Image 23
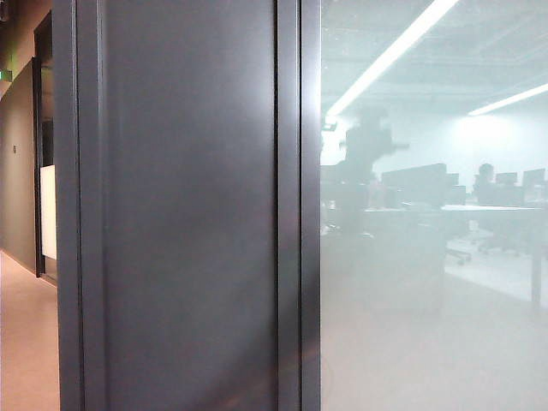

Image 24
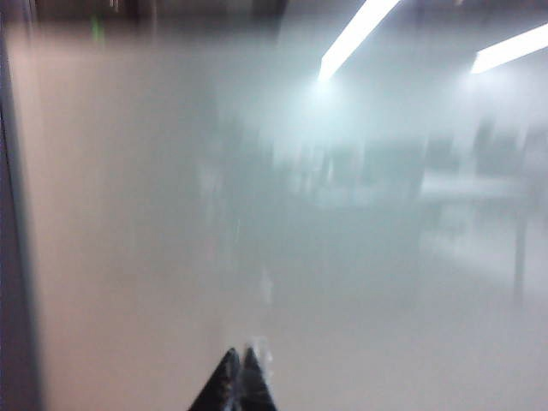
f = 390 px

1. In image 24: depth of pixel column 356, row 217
around 38.9 cm
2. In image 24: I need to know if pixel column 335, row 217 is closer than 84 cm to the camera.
yep
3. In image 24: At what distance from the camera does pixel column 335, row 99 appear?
around 37.6 cm
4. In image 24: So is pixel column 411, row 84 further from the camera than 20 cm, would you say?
yep
